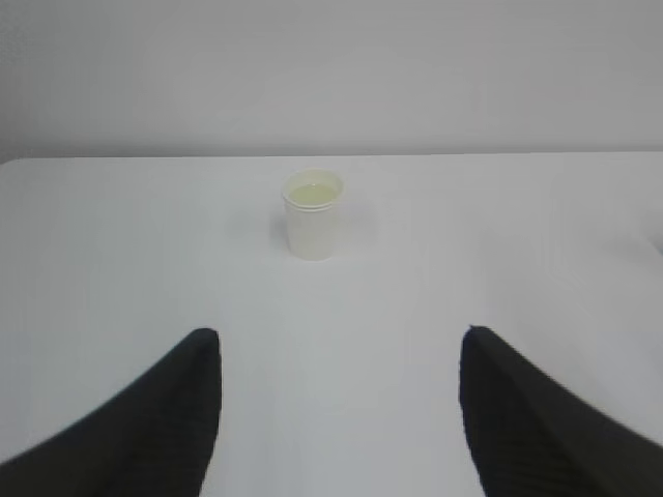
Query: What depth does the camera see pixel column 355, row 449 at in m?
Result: 0.409 meters.
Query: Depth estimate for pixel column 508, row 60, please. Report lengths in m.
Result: 0.700 meters.
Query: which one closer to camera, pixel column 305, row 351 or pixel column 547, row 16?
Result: Pixel column 305, row 351.
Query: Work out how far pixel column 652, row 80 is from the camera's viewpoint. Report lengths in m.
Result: 0.731 meters.
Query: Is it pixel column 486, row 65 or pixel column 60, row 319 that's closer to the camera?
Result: Pixel column 60, row 319.
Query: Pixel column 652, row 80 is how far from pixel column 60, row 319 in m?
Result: 0.814 meters.
